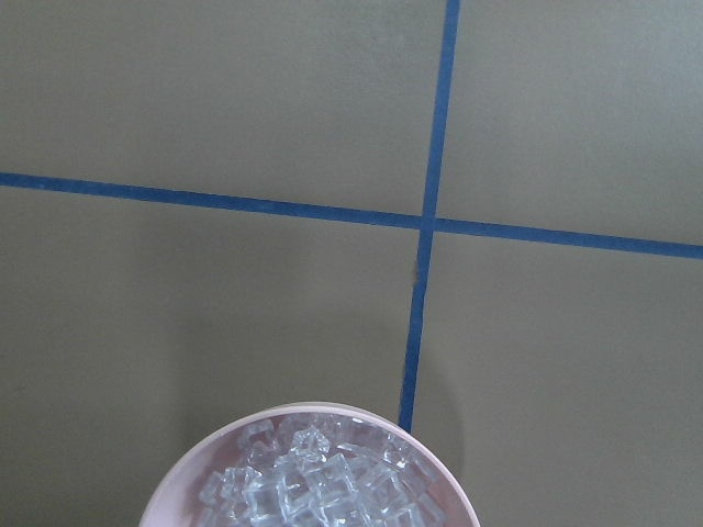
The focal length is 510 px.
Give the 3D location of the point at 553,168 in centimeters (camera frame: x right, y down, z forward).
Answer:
(15.0, -7.0, 37.9)

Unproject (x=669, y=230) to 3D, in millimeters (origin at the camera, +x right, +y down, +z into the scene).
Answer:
(237, -24, 379)

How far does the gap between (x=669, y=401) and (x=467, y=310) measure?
0.166m

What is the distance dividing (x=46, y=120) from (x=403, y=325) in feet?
1.017

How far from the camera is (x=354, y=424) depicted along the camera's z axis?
1.022 feet

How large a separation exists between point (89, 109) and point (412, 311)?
11.27 inches

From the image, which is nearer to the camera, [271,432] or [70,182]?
[271,432]

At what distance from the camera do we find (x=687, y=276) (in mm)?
379

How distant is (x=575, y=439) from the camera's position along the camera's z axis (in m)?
0.379

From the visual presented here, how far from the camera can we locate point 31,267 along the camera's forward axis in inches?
15.02

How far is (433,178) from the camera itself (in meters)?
0.380

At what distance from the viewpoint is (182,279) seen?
0.381 meters

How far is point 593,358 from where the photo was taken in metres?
0.379

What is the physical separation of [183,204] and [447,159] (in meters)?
0.200

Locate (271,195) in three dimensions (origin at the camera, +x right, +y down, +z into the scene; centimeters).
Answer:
(-6.1, -4.9, 38.1)

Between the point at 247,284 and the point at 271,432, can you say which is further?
the point at 247,284

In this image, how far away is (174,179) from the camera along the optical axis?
38.1 cm

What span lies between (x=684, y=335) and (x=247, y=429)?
1.068 feet

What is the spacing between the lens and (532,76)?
380 millimetres

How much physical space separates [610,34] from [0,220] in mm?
479

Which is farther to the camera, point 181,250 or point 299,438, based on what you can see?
point 181,250
